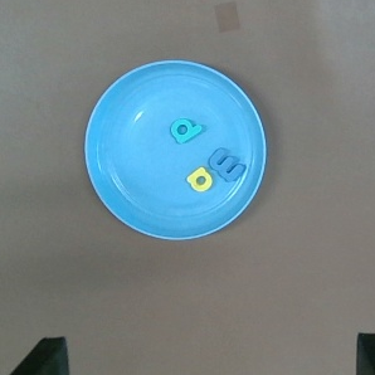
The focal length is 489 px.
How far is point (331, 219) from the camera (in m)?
0.572
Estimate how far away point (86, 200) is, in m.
0.569
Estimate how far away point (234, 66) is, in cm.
54.7
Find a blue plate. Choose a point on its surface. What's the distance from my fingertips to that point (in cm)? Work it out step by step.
Where the fingertips would meet: at (215, 344), depth: about 16.4 cm
Blue plate: at (121, 180), depth: about 55.6 cm
Forward = object depth - fingertip depth = 55.6 - 16.4 = 39.2 cm
Right of the fingertips: about -13.1 cm
Down from the fingertips: about -3.9 cm
Straight-line distance = sqrt(forward^2 + right^2 + down^2) = sqrt(39.2^2 + (-13.1)^2 + (-3.9)^2) = 41.5 cm
